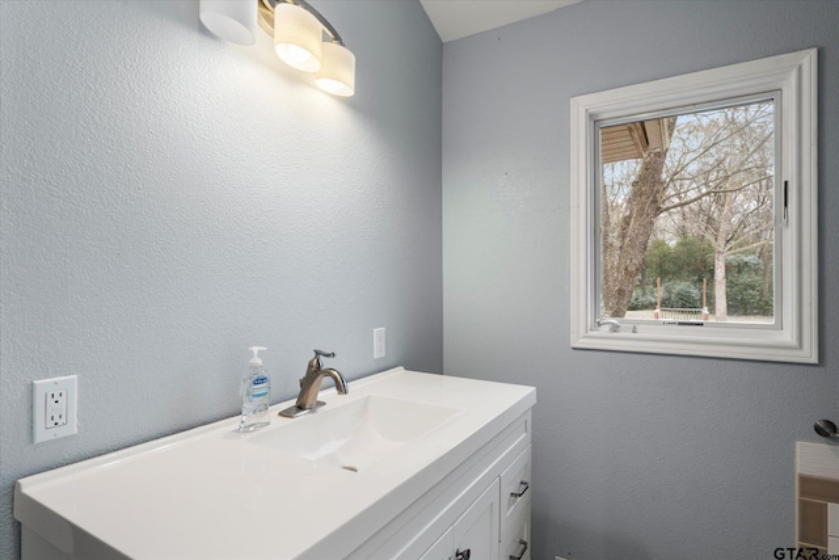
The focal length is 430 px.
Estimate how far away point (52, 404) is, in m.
0.81
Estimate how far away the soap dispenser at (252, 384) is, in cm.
107.1
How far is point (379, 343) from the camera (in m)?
1.66
